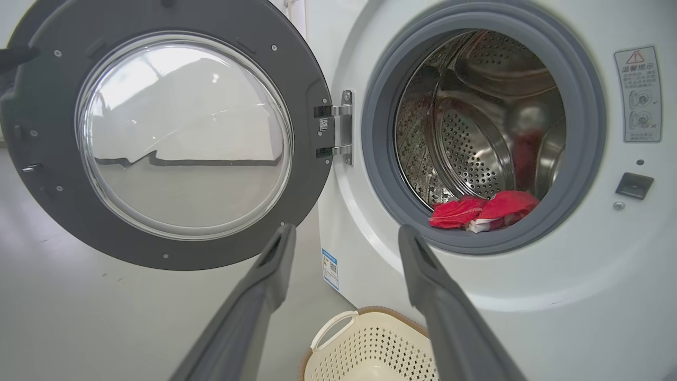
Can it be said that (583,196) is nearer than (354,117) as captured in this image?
Yes

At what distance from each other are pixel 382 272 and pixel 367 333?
12.4 centimetres

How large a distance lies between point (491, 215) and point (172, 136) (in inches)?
19.42

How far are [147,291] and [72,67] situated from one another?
687 mm

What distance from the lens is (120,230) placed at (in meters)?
0.37

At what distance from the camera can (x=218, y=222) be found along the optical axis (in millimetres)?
450

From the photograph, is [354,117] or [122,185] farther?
[354,117]

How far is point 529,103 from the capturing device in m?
0.57

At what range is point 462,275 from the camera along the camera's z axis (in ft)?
1.31

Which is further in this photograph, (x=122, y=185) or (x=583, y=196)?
(x=122, y=185)

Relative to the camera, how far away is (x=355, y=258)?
1.949 ft

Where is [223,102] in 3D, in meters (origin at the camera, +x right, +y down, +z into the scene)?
(-0.168, -0.128, 0.383)

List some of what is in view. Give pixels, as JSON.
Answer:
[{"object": "warning sticker", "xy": [637, 94]}]

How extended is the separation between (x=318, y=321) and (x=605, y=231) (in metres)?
0.59

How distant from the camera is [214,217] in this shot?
0.45 meters

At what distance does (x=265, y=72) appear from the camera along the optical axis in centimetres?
39.2

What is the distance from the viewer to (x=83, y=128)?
0.32 m

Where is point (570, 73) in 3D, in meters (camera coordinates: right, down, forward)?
(0.225, -0.111, 0.237)
